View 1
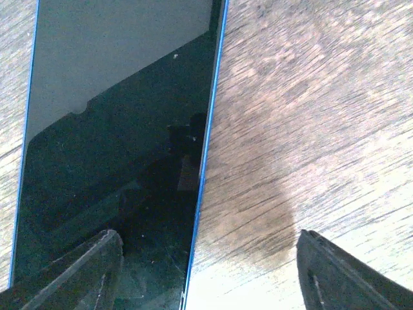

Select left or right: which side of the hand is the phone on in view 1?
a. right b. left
b.
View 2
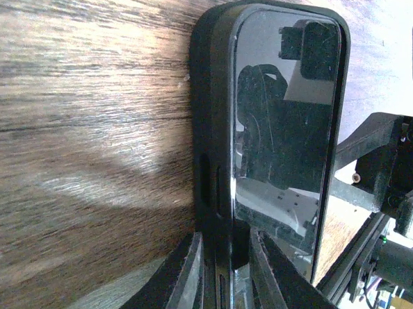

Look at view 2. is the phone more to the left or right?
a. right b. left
a.
